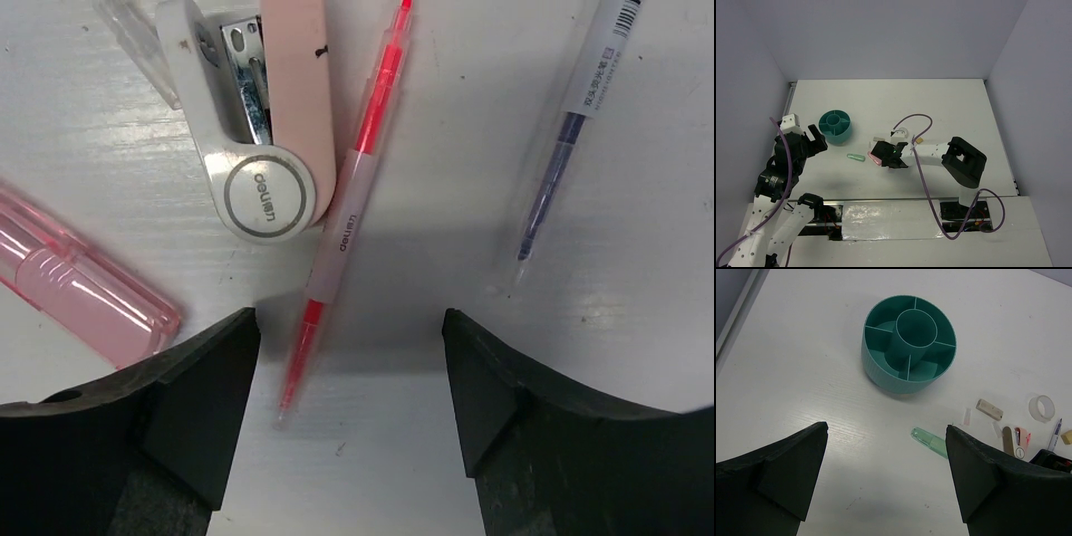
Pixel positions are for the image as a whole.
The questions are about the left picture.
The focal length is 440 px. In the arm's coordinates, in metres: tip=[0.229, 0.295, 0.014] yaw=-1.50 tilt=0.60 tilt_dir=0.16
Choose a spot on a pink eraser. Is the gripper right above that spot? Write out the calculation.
Pink eraser: at (78, 290)
Going straight down, the gripper lands at: (349, 319)
Error right in the image ≈ -0.086 m
Error up in the image ≈ 0.013 m
Image right, in the arm's axes = (cos(yaw), sin(yaw)) = (cos(-1.50), sin(-1.50)) = (0.071, -0.997)
Image up, in the arm's axes = (-sin(yaw), cos(yaw)) = (0.997, 0.071)
Move = error right · image right + error up · image up = -0.086 · (0.071, -0.997) + 0.013 · (0.997, 0.071) = (0.007, 0.087) m
Target = tip + move = (0.229, 0.295) + (0.007, 0.087) = (0.236, 0.382) m
Distance to move = √(0.007² + 0.087²) = 0.087 m
Lined up (within 0.02 m)? 0.087 ≥ 0.02, so no
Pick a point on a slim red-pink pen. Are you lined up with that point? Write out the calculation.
Slim red-pink pen: at (355, 190)
Going straight down, the gripper lands at: (349, 319)
Error right in the image ≈ 0.002 m
Error up in the image ≈ 0.045 m
Image right, in the arm's axes = (cos(yaw), sin(yaw)) = (cos(-1.50), sin(-1.50)) = (0.071, -0.997)
Image up, in the arm's axes = (-sin(yaw), cos(yaw)) = (0.997, 0.071)
Move = error right · image right + error up · image up = 0.002 · (0.071, -0.997) + 0.045 · (0.997, 0.071) = (0.045, 0.001) m
Target = tip + move = (0.229, 0.295) + (0.045, 0.001) = (0.274, 0.296) m
Distance to move = √(0.045² + 0.001²) = 0.045 m
Lined up (within 0.02 m)? 0.045 ≥ 0.02, so no
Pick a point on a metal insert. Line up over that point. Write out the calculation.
Metal insert: at (252, 94)
Going straight down, the gripper lands at: (349, 319)
Error right in the image ≈ -0.023 m
Error up in the image ≈ 0.071 m
Image right, in the arm's axes = (cos(yaw), sin(yaw)) = (cos(-1.50), sin(-1.50)) = (0.071, -0.997)
Image up, in the arm's axes = (-sin(yaw), cos(yaw)) = (0.997, 0.071)
Move = error right · image right + error up · image up = -0.023 · (0.071, -0.997) + 0.071 · (0.997, 0.071) = (0.069, 0.028) m
Target = tip + move = (0.229, 0.295) + (0.069, 0.028) = (0.298, 0.323) m
Distance to move = √(0.069² + 0.028²) = 0.074 m
Already lined up (within 0.02 m)? 0.074 ≥ 0.02, so no
